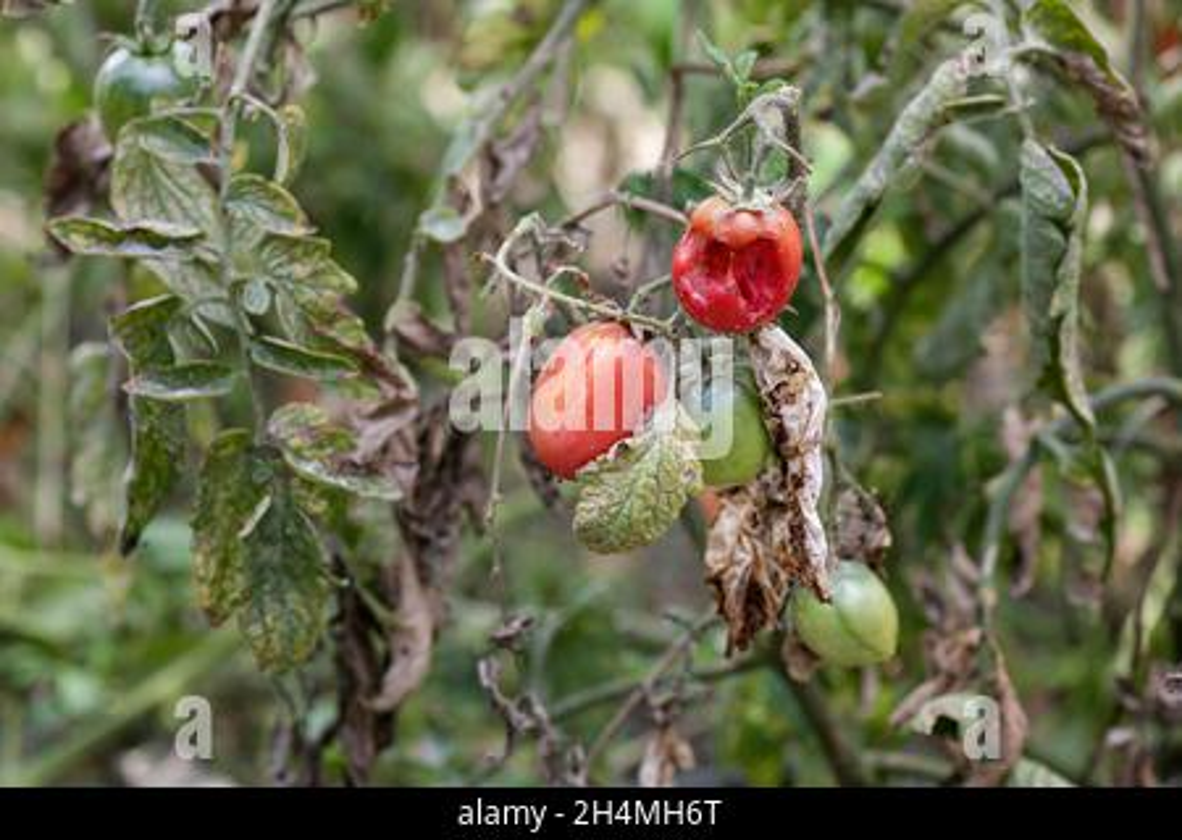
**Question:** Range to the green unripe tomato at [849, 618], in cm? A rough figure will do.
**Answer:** approx. 99 cm

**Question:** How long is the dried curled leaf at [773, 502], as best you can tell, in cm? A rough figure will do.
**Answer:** approx. 10 cm

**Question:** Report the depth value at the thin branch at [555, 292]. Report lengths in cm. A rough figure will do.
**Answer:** approx. 90 cm

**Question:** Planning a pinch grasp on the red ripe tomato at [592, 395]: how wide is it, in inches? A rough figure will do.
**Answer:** approx. 2 in

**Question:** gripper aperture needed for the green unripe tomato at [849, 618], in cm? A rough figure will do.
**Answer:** approx. 4 cm

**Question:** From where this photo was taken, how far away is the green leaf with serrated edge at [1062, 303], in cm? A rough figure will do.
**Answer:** approx. 101 cm

